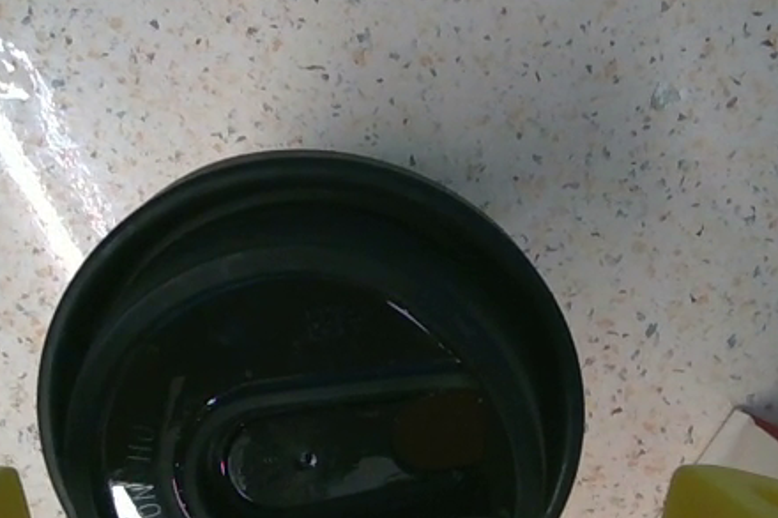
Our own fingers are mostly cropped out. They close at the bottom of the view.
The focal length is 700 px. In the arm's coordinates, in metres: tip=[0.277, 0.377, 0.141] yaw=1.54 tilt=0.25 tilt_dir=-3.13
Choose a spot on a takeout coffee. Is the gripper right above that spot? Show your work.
Takeout coffee: at (310, 418)
Where the gripper would land: (344, 459)
Gap right in the picture: about -0.004 m
Gap up in the picture: about 0.008 m
Picture right, in the arm's axes = (cos(yaw), sin(yaw)) = (cos(1.54), sin(1.54)) = (0.031, 1.000)
Picture up, in the arm's axes = (-sin(yaw), cos(yaw)) = (-1.000, 0.031)
Move = gap right * picture right + gap up * picture up = -0.004 * (0.031, 1.000) + 0.008 * (-1.000, 0.031) = (-0.008, -0.004) m
Goal = tip + move = (0.277, 0.377) + (-0.008, -0.004) = (0.269, 0.373) m
Distance to move = sqrt((-0.008)^2 + (-0.004)^2) = 0.009 m
Lined up (within 0.02 m)? 0.009 < 0.02, so yes
